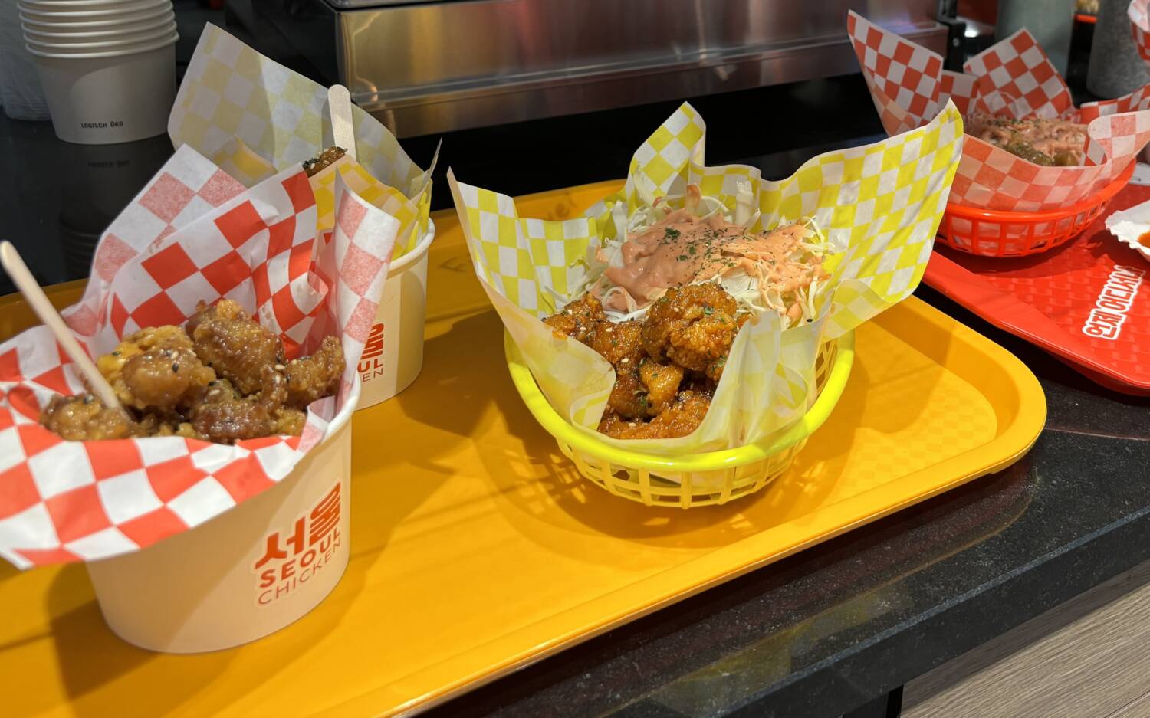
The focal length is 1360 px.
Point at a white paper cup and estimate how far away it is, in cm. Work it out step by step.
Location: (237, 562)
Edges: (119, 635), (349, 493)
Span in pixels = √((349 − 119)² + (635 − 493)²) = 270 px
Physical span ≈ 10.4 cm
Depth = focal length × physical span ÷ span in pixels = 1360 × 10.4 ÷ 270 = 52.4 cm
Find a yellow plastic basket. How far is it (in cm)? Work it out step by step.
Location: (690, 467)
Edges: (563, 449), (821, 425)
Span in pixels = √((821 − 563)² + (449 − 425)²) = 259 px
Physical span ≈ 11.2 cm
Depth = focal length × physical span ÷ span in pixels = 1360 × 11.2 ÷ 259 = 58.8 cm
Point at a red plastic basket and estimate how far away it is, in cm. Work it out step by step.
Location: (1023, 224)
Edges: (938, 240), (1129, 178)
Span in pixels = √((1129 − 938)² + (240 − 178)²) = 201 px
Physical span ≈ 11.3 cm
Depth = focal length × physical span ÷ span in pixels = 1360 × 11.3 ÷ 201 = 76.5 cm
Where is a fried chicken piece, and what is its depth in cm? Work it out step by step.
Location: (664, 421)
Edges: (600, 432), (710, 405)
Span in pixels = √((710 − 600)² + (432 − 405)²) = 113 px
Physical span ≈ 5.0 cm
Depth = focal length × physical span ÷ span in pixels = 1360 × 5.0 ÷ 113 = 60.2 cm
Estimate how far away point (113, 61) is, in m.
0.873
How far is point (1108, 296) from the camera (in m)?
0.756
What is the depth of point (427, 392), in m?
0.689
